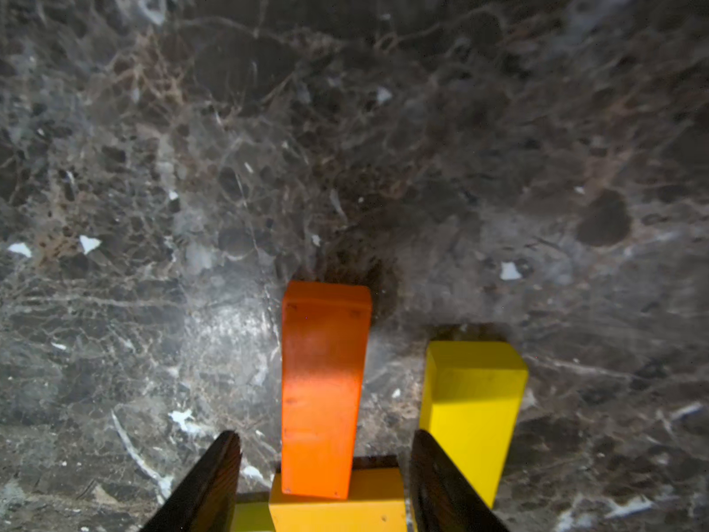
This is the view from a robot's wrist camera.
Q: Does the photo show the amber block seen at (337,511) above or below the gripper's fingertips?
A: In the photo, the amber block seen at (337,511) is below the gripper's fingertips.
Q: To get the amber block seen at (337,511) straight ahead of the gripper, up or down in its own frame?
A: The gripper should go down.
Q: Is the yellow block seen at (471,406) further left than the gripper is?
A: No
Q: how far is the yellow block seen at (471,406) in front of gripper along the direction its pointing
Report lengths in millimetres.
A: 12 millimetres ahead.
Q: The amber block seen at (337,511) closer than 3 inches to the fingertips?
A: Yes
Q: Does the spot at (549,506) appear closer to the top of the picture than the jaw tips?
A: No.
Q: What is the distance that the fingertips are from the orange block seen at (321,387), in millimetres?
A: 17 millimetres away.
